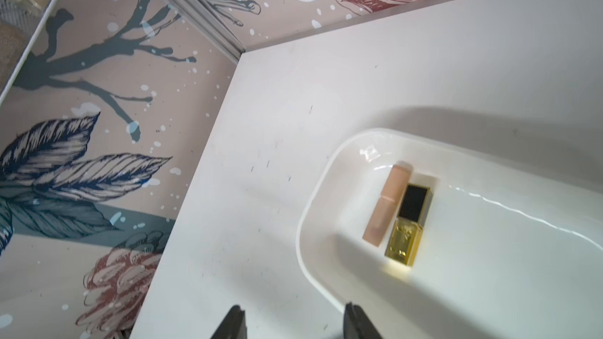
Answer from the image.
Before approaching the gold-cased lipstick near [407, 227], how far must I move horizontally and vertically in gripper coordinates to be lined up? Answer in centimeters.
right by 11.3; down by 5.9
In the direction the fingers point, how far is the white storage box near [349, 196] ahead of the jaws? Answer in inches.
8.1
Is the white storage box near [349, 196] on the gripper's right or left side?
right
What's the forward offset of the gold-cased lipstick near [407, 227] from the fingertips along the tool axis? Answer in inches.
5.2
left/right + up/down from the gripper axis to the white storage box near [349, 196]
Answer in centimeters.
right by 7.2; down by 6.8
